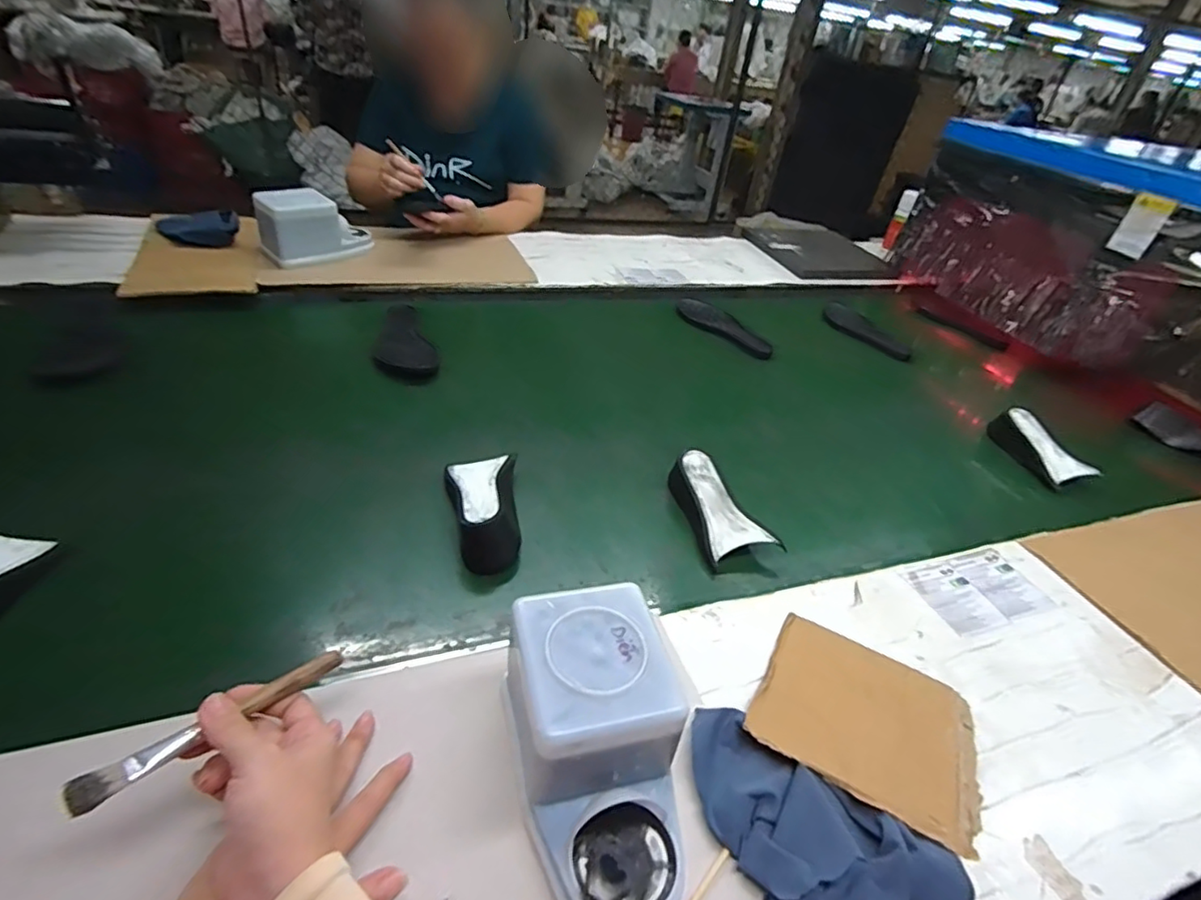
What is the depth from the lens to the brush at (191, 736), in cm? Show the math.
Opposite edges: (64, 804), (339, 665)
Physical size across the view ≈ 18.4 cm
Size in pixels = √((339 - 64)² + (804 - 665)²) = 308 px
Focal length ≈ 590 px
Depth = focal length × physical size / size in pixels = 590 × 18.4 / 308 = 35.2 cm
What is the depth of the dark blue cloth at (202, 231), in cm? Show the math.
Opposite edges: (155, 229), (239, 229)
Physical size across the view ≈ 14.9 cm
Size in pixels = 239 - 155 = 84 px
Depth = focal length × physical size / size in pixels = 590 × 14.9 / 84 = 104.7 cm
